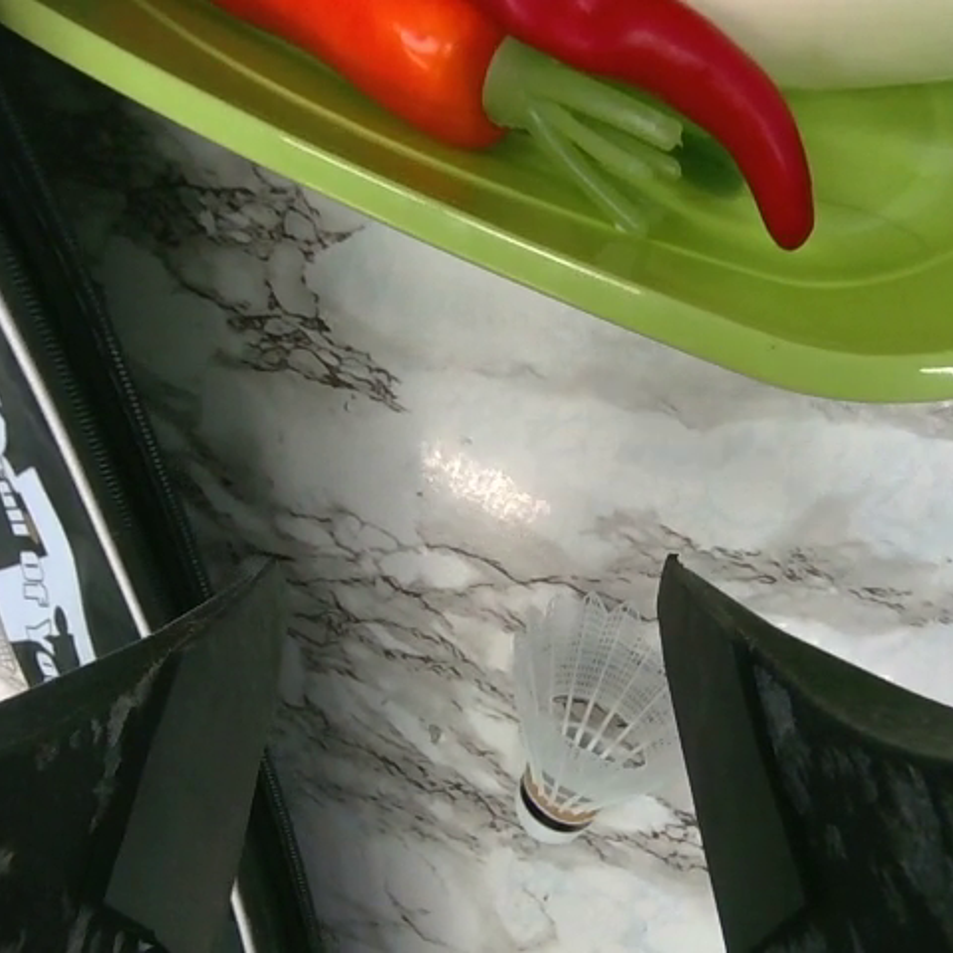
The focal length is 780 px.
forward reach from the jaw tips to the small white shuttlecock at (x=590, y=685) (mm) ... 31
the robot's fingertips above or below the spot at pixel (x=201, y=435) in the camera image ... below
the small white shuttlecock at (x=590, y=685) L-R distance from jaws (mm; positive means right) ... 35
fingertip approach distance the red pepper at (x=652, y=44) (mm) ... 76
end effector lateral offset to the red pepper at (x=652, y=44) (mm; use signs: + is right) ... 35
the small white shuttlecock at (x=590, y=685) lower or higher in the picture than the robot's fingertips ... lower
